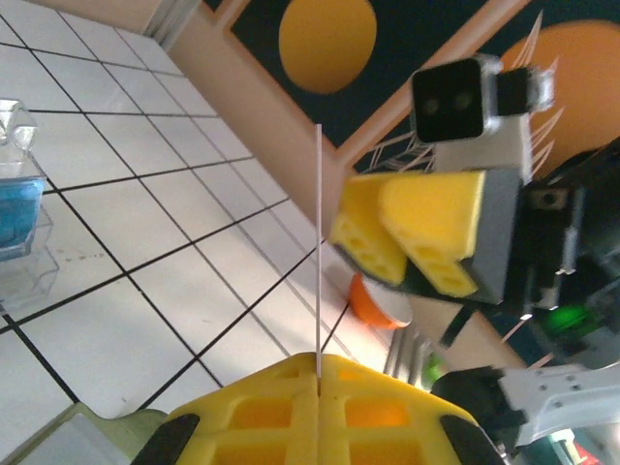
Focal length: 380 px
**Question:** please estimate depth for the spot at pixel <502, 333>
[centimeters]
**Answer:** about 68.6 cm

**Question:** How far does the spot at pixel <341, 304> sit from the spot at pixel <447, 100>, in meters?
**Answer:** about 0.426 m

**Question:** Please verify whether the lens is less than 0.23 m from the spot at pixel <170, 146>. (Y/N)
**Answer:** N

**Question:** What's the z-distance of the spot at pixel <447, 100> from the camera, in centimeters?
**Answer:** about 20.5 cm

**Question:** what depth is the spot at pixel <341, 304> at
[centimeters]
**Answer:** about 59.0 cm

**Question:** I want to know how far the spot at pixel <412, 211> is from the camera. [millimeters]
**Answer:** about 139 mm

